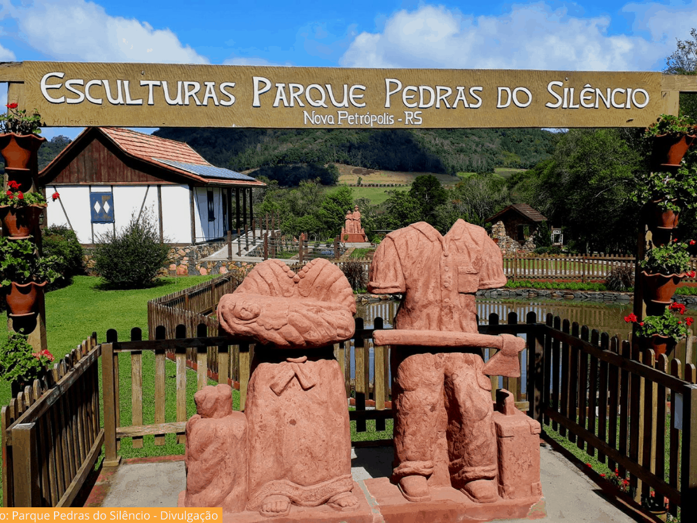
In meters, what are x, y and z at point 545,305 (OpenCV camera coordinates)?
(6.62, 1.49, 18.91)

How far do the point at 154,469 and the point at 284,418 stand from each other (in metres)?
1.90

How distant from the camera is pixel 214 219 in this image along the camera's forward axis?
1006 inches

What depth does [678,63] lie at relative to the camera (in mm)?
27185

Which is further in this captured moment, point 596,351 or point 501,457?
point 596,351

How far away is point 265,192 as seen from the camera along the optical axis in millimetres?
54690

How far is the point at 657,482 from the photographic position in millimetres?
3896

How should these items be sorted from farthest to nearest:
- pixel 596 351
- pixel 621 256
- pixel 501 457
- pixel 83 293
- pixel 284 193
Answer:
1. pixel 284 193
2. pixel 621 256
3. pixel 83 293
4. pixel 596 351
5. pixel 501 457

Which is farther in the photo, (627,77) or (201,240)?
(201,240)

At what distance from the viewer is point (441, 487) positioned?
3845 mm

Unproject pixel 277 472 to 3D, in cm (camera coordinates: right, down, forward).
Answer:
(-45, 133, 355)

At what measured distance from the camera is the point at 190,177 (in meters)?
22.4

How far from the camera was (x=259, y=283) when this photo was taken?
146 inches

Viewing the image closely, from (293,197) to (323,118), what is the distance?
39.7 metres

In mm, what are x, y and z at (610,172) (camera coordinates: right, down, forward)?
(12248, -4173, 26356)

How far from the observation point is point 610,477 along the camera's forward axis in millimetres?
4636

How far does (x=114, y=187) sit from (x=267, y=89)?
2006 centimetres

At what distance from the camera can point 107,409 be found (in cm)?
493

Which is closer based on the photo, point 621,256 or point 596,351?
point 596,351

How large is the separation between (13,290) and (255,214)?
3771 centimetres

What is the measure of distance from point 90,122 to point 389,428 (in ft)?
14.0

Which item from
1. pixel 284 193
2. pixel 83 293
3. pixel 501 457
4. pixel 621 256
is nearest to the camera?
pixel 501 457

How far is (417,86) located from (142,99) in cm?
243
